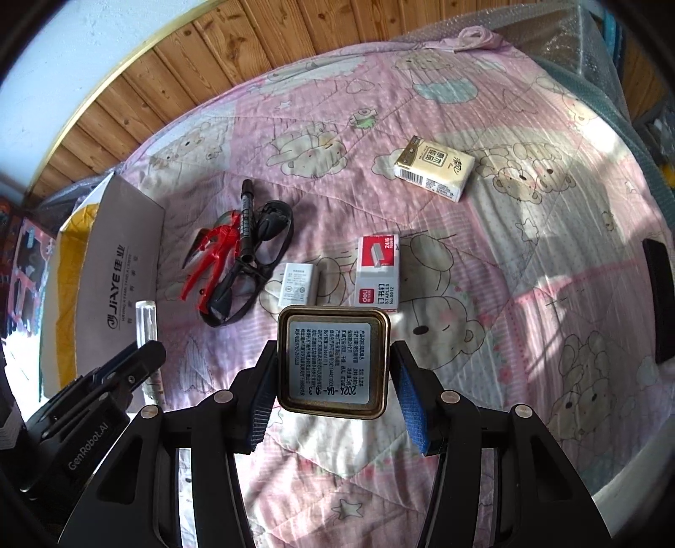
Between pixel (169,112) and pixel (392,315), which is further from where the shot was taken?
Of pixel (392,315) and pixel (169,112), the one with the larger depth is pixel (169,112).
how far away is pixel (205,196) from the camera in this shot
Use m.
Pixel (205,196) lies at roughly 0.331 m from the camera.
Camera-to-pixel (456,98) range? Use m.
Measured from the camera, pixel (456,98) is 0.289 m away.
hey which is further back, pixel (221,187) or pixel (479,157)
Comparing pixel (479,157) and pixel (221,187), the more distant object is pixel (221,187).
